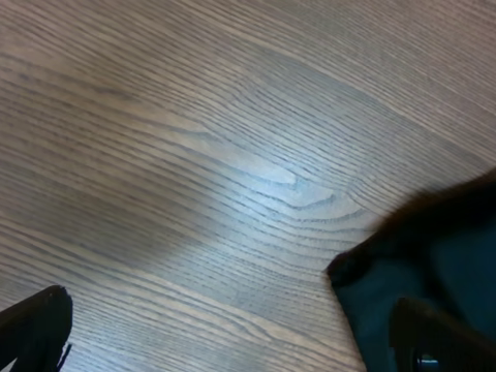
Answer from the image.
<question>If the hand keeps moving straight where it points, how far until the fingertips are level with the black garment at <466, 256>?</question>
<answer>approx. 0.17 metres</answer>
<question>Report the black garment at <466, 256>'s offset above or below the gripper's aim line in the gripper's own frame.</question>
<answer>0.11 metres down</answer>
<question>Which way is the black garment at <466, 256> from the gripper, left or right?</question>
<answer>right</answer>
